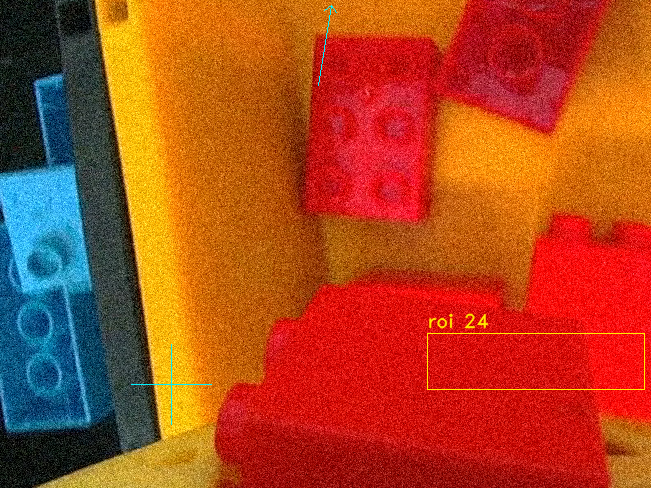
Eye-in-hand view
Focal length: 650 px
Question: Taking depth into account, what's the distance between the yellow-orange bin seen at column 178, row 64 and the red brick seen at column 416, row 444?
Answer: 98 millimeters

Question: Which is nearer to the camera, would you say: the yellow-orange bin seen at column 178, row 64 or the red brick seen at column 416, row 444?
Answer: the red brick

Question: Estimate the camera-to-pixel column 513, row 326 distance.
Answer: 83 millimeters

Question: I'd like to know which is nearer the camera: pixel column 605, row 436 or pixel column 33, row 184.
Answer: pixel column 605, row 436

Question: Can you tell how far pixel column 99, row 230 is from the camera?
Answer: 132 millimeters

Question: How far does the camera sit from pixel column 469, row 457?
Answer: 64 millimeters

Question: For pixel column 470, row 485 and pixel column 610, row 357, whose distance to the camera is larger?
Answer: pixel column 610, row 357

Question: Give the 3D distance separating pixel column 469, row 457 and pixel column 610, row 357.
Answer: 94 millimeters

